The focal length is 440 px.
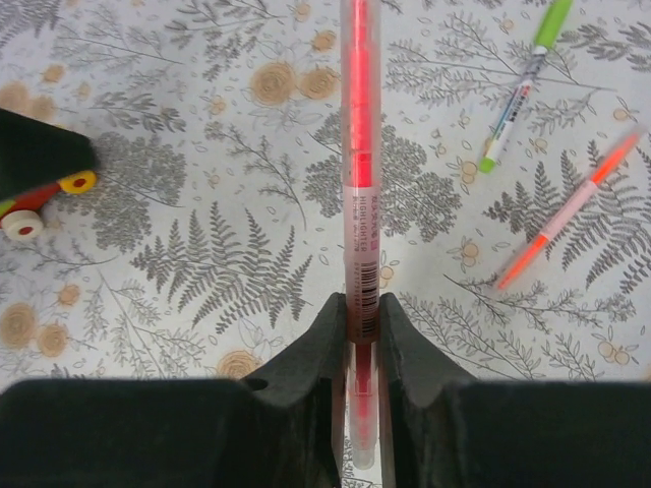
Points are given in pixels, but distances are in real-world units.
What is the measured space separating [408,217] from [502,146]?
82 mm

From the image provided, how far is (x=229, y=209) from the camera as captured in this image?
36.2cm

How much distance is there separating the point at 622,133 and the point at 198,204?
0.32m

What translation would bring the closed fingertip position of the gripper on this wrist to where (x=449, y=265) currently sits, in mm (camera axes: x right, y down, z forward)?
(74, -5, 153)

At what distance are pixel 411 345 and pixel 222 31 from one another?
38.8 cm

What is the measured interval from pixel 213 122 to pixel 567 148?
0.920 feet

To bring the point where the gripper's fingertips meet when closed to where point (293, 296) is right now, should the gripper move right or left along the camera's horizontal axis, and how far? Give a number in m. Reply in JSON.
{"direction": "left", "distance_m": 0.036}

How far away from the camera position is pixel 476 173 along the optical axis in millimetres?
308

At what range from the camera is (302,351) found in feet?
0.31

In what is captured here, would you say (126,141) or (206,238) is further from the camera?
(126,141)

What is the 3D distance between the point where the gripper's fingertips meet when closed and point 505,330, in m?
0.17

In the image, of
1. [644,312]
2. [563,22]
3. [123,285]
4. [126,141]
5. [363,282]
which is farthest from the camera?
[126,141]

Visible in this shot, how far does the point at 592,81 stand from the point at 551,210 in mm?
99

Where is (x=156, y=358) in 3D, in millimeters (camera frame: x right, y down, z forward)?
(-132, 90, 355)

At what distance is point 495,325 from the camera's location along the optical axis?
28.4 cm

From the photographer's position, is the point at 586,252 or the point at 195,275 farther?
the point at 195,275

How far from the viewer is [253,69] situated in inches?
15.04

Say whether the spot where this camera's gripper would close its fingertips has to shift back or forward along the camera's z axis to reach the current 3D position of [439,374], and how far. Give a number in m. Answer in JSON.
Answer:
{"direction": "back", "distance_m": 0.070}

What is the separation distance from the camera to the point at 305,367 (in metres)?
0.08

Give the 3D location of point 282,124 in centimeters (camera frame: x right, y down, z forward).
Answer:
(-3.4, -9.7, 36.3)

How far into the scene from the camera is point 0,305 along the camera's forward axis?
0.41 meters

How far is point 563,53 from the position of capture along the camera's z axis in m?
0.31

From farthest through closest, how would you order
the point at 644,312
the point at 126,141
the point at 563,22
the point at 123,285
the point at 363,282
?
the point at 126,141
the point at 123,285
the point at 563,22
the point at 644,312
the point at 363,282

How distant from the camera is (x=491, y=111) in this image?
12.34 inches

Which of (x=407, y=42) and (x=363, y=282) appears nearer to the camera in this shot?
(x=363, y=282)

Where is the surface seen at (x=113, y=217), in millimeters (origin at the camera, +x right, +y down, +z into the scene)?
(-181, -23, 395)

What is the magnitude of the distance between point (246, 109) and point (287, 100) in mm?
36
